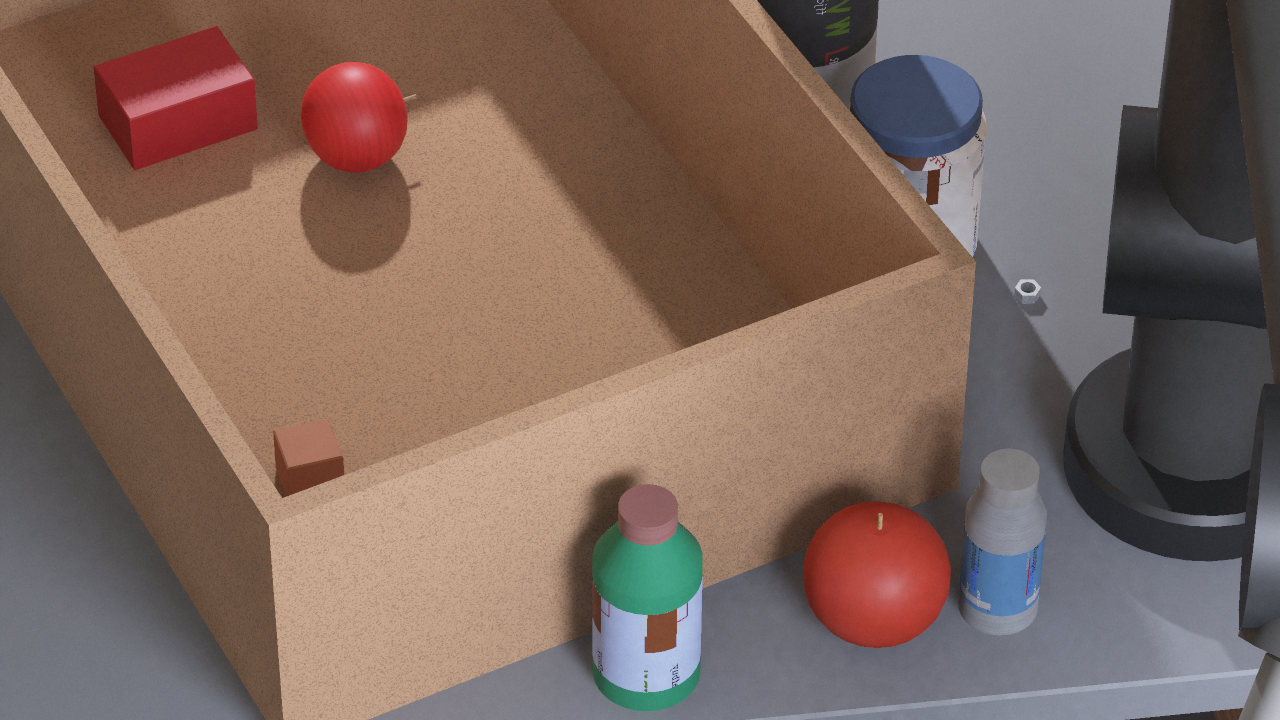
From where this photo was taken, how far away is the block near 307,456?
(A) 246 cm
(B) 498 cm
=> A
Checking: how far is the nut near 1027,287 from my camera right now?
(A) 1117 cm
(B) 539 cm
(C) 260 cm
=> C
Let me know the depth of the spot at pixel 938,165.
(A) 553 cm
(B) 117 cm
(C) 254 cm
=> C
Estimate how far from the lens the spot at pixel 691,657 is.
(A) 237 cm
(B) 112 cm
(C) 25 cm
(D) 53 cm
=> A
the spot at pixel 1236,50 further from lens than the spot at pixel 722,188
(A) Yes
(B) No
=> B
